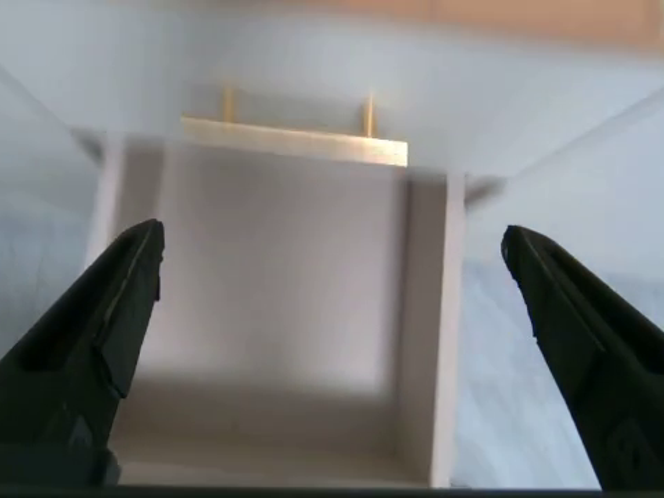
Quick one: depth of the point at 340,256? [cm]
approx. 59.2 centimetres
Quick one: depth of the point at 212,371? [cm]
approx. 55.5 centimetres
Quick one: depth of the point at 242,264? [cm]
approx. 57.7 centimetres
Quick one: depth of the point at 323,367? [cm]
approx. 57.0 centimetres
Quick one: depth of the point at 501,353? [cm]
approx. 98.7 centimetres
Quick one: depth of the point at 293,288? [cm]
approx. 58.1 centimetres
